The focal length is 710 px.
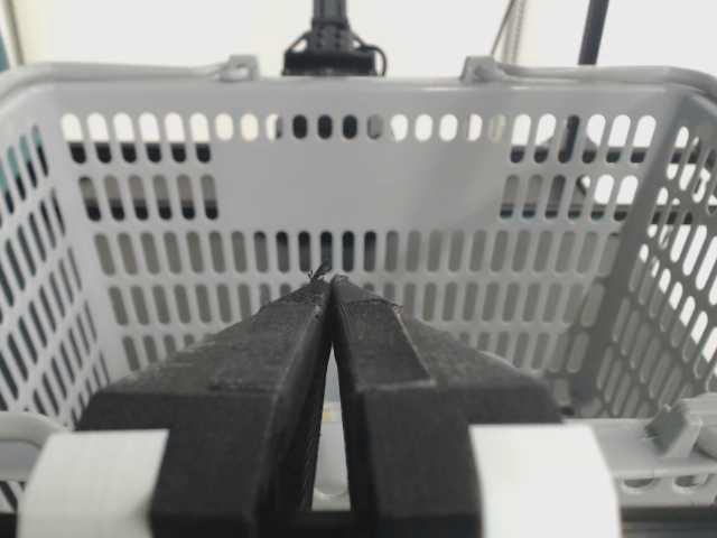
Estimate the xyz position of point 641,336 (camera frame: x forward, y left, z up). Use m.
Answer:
(0.481, -0.200, -0.049)

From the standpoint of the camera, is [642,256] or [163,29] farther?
[163,29]

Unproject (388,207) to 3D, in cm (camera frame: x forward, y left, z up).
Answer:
(49.8, -3.0, 3.9)

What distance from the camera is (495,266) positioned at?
532mm

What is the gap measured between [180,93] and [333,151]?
10.6cm

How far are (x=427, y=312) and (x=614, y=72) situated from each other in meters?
0.218

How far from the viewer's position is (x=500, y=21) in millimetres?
952

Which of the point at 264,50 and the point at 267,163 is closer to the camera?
the point at 267,163

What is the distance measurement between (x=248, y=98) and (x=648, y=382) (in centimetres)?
31.7

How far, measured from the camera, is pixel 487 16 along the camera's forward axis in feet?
3.115

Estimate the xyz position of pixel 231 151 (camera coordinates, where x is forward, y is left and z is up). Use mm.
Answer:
(476, 76, 75)

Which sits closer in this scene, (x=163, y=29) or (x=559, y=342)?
(x=559, y=342)

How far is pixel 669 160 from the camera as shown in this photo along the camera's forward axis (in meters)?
0.454

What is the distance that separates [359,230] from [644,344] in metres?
0.208

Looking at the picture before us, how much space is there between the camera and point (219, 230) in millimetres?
504

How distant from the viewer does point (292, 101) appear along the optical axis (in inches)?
17.22

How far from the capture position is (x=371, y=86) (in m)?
0.430

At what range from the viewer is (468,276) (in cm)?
52.3

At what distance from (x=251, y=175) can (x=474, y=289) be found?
188mm

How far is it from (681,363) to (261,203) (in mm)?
288

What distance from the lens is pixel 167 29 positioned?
0.965 metres
